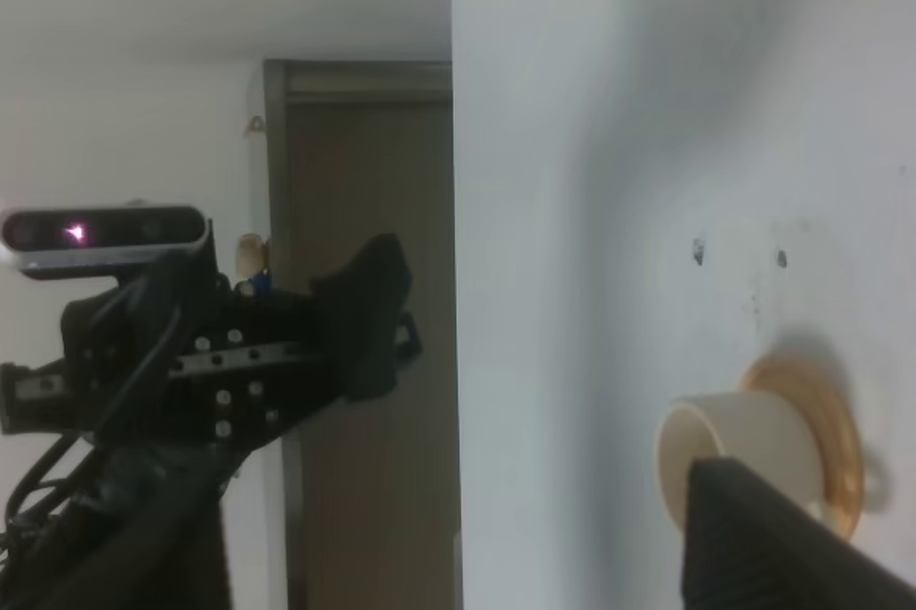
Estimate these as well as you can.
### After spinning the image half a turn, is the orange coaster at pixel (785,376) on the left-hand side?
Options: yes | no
yes

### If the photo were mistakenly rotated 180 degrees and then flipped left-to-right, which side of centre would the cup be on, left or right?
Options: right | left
right

